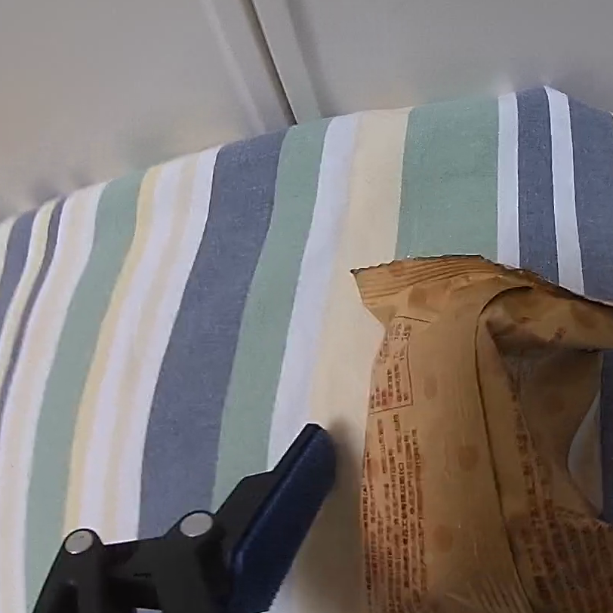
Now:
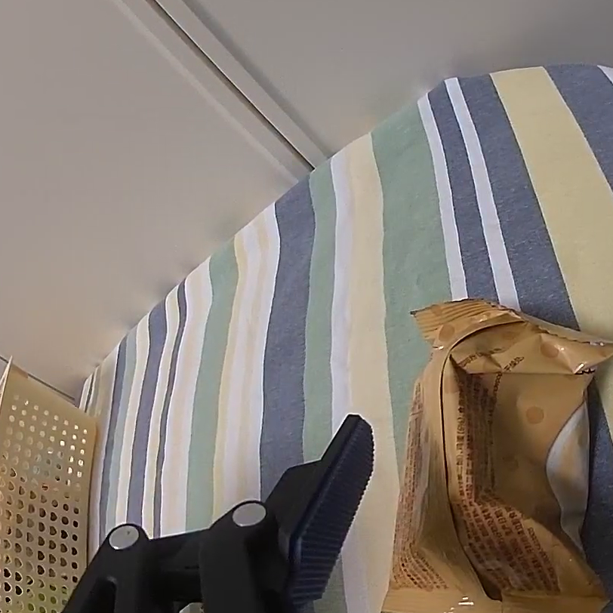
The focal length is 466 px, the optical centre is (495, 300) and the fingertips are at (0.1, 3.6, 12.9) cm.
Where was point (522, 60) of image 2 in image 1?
out of view
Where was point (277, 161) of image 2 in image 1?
[250, 96]
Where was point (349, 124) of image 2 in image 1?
[380, 90]
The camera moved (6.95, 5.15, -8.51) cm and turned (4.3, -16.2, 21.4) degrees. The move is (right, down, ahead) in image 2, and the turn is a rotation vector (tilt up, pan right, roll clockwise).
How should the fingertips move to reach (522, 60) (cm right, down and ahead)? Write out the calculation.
Same point in image 1: out of view, so can't triangulate
Depth by eye ≈ 26.1 cm
Right of the camera ≈ 1.7 cm
Down from the camera ≈ -14.9 cm
Offset = (right, down, depth) - fingertips = (1.7, -14.9, 26.1) - (0.1, 3.6, 12.9) = (1.6, -18.5, 13.2) cm
Would the fingertips close on that exact spot? no
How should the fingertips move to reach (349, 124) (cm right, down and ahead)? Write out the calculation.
Same point in image 1: (380, 90)
Lens distortion: noticeable, but triangulation still works here
Corrected for the turn = (380, 90) rotated by (-4.3, 16.2, -21.4) degrees = (455, 167)
Parallax in x = 455 - 349 = 106 px
Pixels from centre = 455 - 495 = -40 px
Depth = (focal length * move right - pixels from centre * move ahead) / parallax = (466 * 6.95 - (-40) * (-8.51)) / 106 = (3238.7 - 340.4) / 106 = 2898.3 / 106 = 27.3 cm
Right of the camera ≈ -9.4 cm
Down from the camera ≈ -11.3 cm
Offset = (right, down, depth) - fingertips = (-9.4, -11.3, 27.3) - (0.1, 3.6, 12.9) = (-9.5, -14.9, 14.4) cm
Would the fingertips close on that exact spot? no
